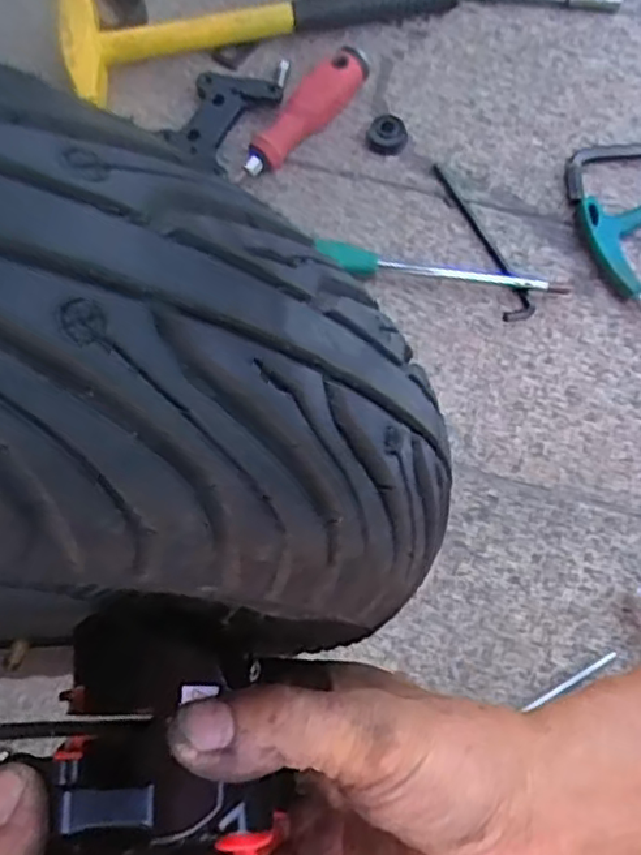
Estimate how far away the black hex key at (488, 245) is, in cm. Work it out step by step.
Edges: (437, 163), (515, 321)
Actual span parallel to the image plane ≈ 12.8 cm
Apparent span = √((515 - 437)² + (321 - 163)²) = 176 px
Focal length ≈ 810 px
Depth = focal length × actual span / apparent span = 810 × 12.8 / 176 = 58.9 cm
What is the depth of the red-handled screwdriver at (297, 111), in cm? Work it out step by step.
Edges: (362, 54), (244, 173)
Actual span parallel to the image plane ≈ 12.4 cm
Apparent span = √((362 - 244)² + (173 - 54)²) = 168 px
Depth = focal length × actual span / apparent span = 810 × 12.4 / 168 = 59.8 cm
